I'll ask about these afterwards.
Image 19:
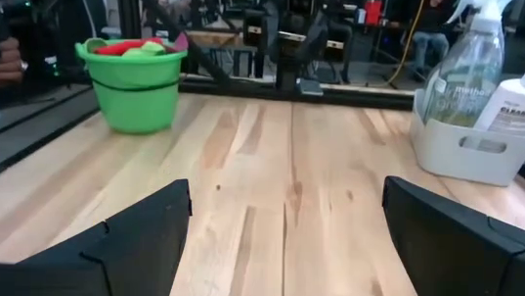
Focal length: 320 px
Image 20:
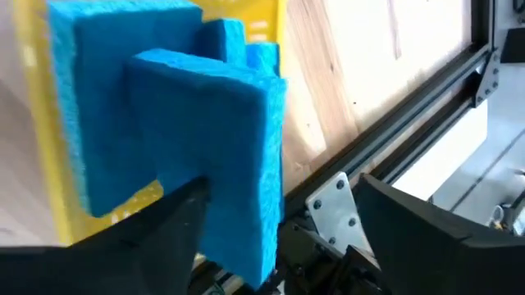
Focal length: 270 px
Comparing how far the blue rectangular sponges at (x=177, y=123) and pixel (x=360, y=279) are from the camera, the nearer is the blue rectangular sponges at (x=177, y=123).
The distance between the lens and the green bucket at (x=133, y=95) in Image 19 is 48.1 centimetres.
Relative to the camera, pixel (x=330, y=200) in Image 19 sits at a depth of 39.8 centimetres.
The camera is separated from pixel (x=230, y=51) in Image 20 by 12.4 centimetres.
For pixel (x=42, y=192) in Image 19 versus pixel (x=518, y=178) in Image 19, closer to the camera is pixel (x=42, y=192) in Image 19.
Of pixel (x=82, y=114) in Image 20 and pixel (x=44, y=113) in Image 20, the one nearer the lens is pixel (x=82, y=114) in Image 20.
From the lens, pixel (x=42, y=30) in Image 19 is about 72.9 centimetres away.
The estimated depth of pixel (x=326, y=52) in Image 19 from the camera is 55.5 centimetres.
